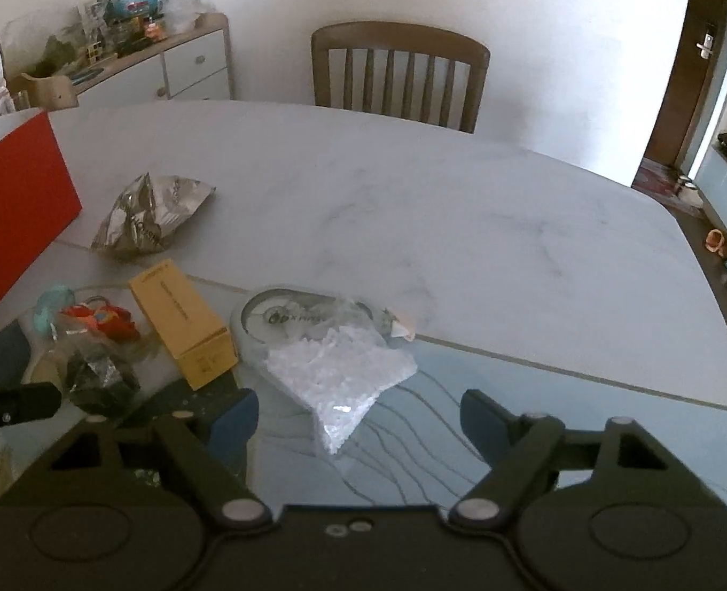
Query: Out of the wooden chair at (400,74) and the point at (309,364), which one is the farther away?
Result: wooden chair at (400,74)
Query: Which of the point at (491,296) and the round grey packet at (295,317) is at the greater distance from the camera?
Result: point at (491,296)
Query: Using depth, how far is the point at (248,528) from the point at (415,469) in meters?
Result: 0.128
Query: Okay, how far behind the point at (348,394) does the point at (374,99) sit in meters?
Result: 0.817
